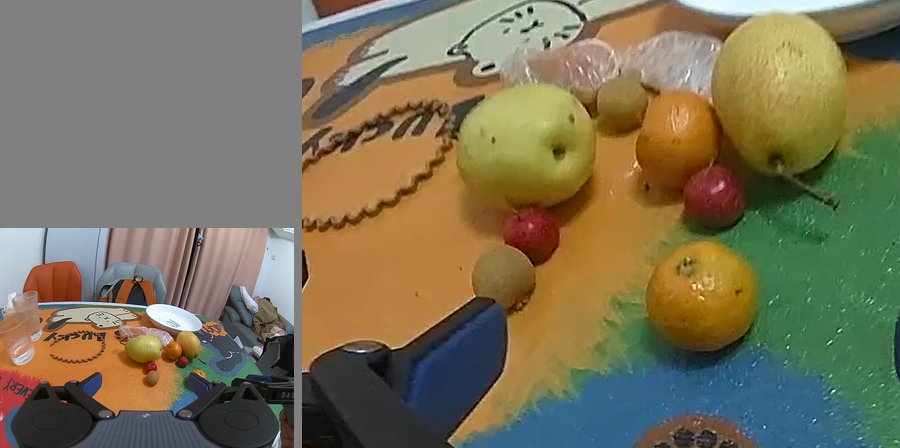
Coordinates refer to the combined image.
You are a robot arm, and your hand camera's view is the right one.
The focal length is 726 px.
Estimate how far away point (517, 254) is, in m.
0.297
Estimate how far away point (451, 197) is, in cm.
38.0
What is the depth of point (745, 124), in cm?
29.2
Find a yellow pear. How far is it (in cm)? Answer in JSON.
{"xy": [779, 90], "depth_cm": 28.8}
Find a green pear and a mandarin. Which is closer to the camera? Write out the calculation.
Green pear: pixel (525, 145), depth ≈ 30.9 cm
Mandarin: pixel (701, 296), depth ≈ 23.7 cm
Comparison: 23.7 < 30.9
Closer to the camera: mandarin
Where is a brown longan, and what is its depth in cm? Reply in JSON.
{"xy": [503, 275], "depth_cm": 29.0}
